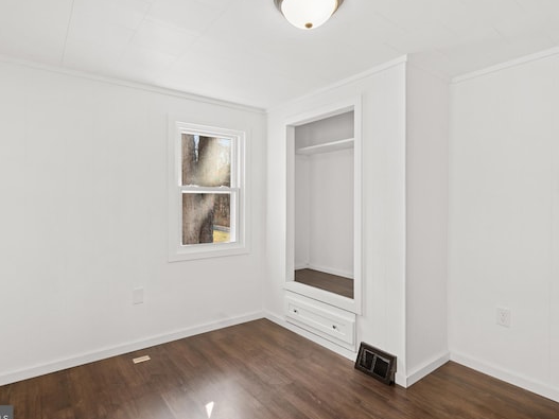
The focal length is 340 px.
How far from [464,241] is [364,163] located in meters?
1.04

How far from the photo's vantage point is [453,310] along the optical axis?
2867 millimetres

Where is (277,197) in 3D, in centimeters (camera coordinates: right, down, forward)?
(-2, -13, 372)

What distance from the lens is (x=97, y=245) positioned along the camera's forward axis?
2.84 meters

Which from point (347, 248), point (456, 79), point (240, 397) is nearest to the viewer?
point (240, 397)

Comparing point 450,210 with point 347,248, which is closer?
point 450,210

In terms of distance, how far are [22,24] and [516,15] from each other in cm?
282

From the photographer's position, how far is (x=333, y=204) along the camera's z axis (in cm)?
467

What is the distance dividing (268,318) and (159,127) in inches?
91.5

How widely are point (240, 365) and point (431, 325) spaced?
1.56 meters

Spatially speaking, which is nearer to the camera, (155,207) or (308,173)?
(155,207)

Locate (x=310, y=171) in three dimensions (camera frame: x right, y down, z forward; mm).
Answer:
(453, -564, 4979)

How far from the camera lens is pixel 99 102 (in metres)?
2.81

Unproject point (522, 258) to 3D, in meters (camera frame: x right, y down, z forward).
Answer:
(1.76, 0.35, 2.47)

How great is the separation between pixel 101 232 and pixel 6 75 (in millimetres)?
1322

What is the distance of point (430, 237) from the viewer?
8.83 feet

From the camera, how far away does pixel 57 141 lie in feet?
8.65

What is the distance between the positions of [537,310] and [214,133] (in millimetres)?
3141

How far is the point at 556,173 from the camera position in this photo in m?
2.30

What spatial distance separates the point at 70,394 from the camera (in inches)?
92.6

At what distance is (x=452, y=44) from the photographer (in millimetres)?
2211

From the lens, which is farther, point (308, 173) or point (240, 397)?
point (308, 173)

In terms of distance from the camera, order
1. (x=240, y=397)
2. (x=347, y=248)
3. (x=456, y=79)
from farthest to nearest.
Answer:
(x=347, y=248) → (x=456, y=79) → (x=240, y=397)
